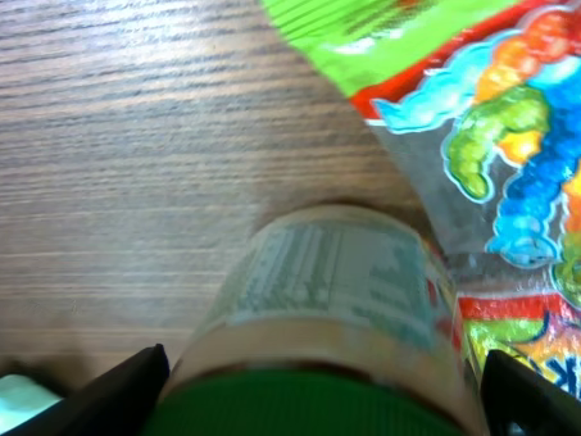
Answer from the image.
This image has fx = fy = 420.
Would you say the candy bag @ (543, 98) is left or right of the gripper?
Right, judging by the image.

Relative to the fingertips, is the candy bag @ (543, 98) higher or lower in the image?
In the image, the candy bag @ (543, 98) appears higher than the fingertips.

